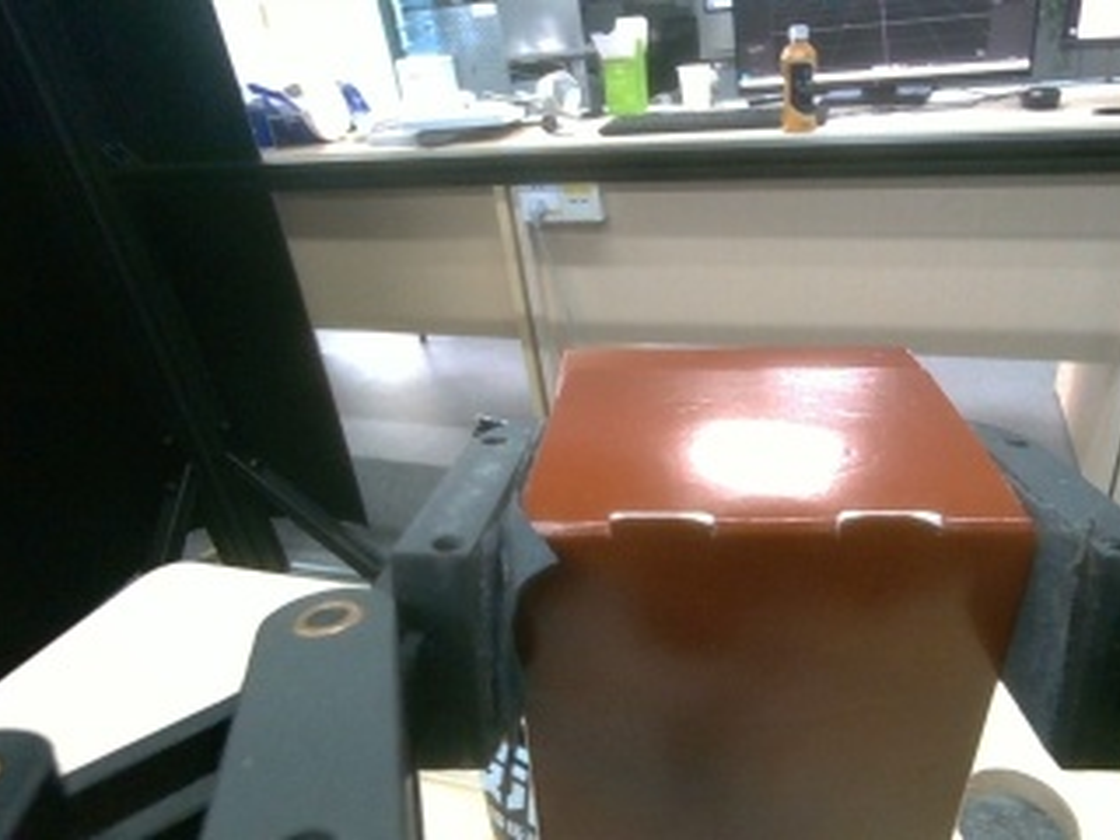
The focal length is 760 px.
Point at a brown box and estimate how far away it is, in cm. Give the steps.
Position in the image: (775, 512)
Edges: (530, 595), (1020, 595)
Size in the image = 1020 - 530 = 490 px
Actual size ~ 5.0 cm
Depth = focal length * actual size / size in the image = 760 * 5.0 / 490 = 7.8 cm
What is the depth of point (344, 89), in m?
1.753
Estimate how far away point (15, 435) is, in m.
1.083
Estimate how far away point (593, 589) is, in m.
0.074
